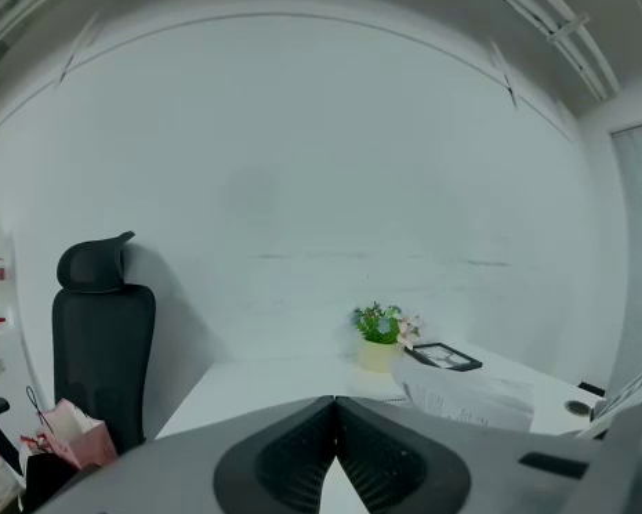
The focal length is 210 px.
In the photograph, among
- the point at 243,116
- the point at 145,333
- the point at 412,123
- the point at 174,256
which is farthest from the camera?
the point at 412,123

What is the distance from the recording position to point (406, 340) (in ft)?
1.487

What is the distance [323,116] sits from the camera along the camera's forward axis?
2.174 ft

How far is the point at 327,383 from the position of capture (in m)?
0.438

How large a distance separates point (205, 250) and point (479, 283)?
0.978 m

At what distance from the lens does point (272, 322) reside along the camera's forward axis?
0.590m

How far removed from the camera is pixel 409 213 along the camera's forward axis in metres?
0.671

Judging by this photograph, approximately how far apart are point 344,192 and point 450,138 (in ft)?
1.759

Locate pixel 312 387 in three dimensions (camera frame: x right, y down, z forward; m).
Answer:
(-0.023, 0.300, 0.422)

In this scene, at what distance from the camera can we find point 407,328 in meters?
0.457

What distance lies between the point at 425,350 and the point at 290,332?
444 mm

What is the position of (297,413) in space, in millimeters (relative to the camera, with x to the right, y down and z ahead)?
(-12, 70, 78)

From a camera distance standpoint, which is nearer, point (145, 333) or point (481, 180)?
point (145, 333)

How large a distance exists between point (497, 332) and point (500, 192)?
0.620 metres

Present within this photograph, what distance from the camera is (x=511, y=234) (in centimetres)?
73.8

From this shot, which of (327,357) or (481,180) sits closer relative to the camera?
(327,357)

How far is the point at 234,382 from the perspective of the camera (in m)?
0.441

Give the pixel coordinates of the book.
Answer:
(465,391)
